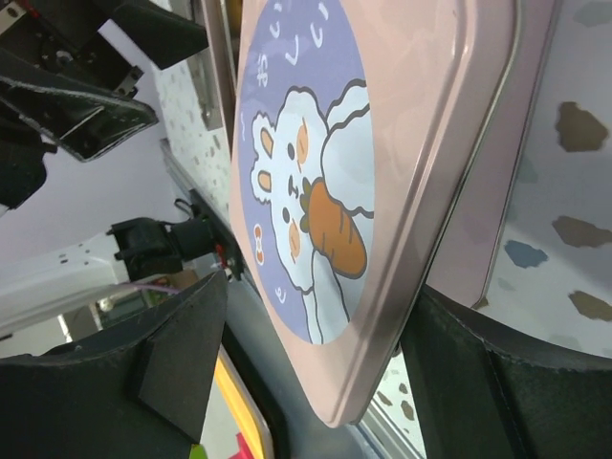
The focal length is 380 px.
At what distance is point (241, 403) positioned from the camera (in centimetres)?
67.6

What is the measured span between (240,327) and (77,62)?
0.521 meters

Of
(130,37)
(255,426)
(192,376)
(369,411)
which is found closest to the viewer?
(192,376)

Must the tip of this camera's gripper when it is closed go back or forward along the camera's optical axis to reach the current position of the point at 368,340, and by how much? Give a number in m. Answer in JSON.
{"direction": "back", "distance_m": 0.027}

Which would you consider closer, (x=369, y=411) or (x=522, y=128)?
(x=522, y=128)

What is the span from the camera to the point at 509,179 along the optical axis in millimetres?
153

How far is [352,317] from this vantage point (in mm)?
126

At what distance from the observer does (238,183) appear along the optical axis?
22.7cm

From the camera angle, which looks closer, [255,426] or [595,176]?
[595,176]

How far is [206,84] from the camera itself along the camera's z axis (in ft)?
1.313

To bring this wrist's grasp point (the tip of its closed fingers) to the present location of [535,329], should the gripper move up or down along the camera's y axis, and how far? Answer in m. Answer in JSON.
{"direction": "down", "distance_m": 0.025}

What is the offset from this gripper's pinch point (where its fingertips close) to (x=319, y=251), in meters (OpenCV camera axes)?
(0.004, -0.012, -0.009)

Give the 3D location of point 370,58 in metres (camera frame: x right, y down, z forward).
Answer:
(0.015, -0.046, 0.098)

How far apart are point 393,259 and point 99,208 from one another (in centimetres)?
82.5

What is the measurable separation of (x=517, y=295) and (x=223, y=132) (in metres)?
0.363

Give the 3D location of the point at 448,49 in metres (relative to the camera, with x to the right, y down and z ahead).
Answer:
(0.028, -0.038, 0.076)

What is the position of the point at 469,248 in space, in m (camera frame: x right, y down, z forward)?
(0.069, 0.006, 0.164)

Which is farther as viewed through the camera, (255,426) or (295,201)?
(255,426)

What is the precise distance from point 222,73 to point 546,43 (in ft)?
0.670

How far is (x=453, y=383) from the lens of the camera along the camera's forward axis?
8.7cm

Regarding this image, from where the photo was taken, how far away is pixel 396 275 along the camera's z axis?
0.106 metres

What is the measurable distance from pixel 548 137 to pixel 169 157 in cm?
73.9

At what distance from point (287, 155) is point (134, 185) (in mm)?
745

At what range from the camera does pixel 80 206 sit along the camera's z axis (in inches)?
29.73

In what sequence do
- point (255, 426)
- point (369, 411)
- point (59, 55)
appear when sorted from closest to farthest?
point (59, 55), point (369, 411), point (255, 426)

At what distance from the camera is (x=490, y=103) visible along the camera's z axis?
81 mm

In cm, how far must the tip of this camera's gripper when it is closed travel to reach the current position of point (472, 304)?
9.1
